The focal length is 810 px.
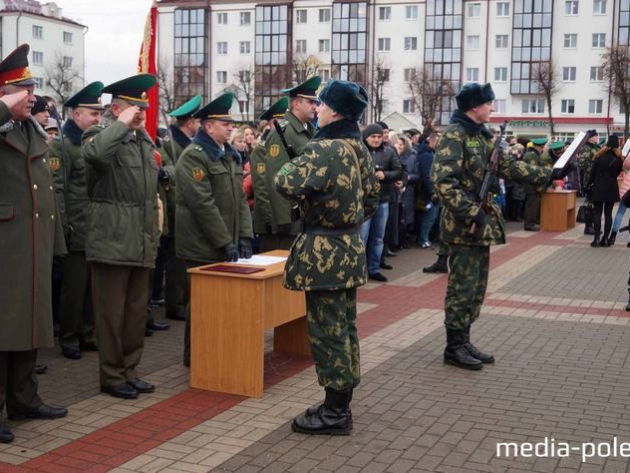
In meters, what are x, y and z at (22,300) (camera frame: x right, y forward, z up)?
(-1.90, 5.18, -0.42)

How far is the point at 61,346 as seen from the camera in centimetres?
753

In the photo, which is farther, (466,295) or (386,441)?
(466,295)

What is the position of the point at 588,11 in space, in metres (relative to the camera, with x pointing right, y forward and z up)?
(25.16, 74.97, 20.69)

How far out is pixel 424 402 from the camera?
6206 millimetres

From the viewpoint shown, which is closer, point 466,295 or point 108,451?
point 108,451

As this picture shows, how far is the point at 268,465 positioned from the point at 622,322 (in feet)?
19.5

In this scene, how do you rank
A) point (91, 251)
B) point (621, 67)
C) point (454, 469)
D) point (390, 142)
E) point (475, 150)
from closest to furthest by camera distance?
point (454, 469) → point (91, 251) → point (475, 150) → point (390, 142) → point (621, 67)

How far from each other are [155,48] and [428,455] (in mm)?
5649

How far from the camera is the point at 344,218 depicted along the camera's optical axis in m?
5.38

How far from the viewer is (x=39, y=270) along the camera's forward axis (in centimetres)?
527

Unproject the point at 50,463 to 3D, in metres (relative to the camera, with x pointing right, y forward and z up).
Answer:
(-1.61, 4.84, -1.38)

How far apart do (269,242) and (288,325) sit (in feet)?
4.66

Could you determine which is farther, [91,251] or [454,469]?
[91,251]

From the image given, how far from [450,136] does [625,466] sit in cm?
315

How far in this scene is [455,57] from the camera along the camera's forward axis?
78.3 meters

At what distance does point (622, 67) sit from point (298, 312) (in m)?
68.2

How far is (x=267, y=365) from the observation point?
7213 millimetres

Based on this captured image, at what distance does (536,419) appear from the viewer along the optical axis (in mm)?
5843

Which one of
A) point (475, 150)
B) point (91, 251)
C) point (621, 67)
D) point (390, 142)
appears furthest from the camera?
point (621, 67)

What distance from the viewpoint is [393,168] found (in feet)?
41.4

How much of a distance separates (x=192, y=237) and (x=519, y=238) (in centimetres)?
1244

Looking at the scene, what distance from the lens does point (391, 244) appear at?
593 inches
